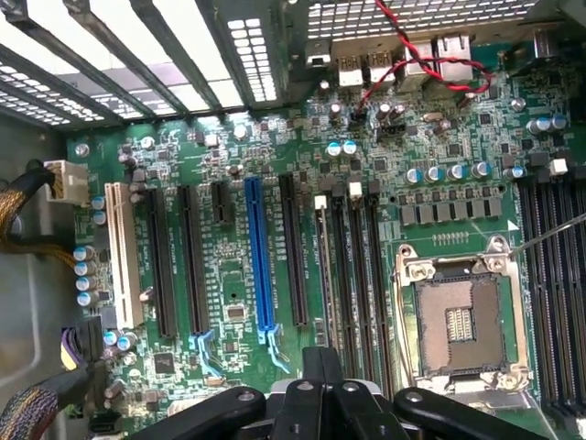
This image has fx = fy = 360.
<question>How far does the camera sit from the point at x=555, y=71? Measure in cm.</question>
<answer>21.9 cm</answer>
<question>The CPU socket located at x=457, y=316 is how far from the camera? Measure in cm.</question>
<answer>21.9 cm</answer>
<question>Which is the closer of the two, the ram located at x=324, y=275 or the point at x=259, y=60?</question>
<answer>The point at x=259, y=60</answer>
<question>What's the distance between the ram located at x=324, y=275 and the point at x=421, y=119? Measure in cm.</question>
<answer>11.3 cm</answer>
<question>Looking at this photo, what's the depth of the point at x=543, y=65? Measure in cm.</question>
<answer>21.0 cm</answer>
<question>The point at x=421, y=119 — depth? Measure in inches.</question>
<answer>8.7 in</answer>
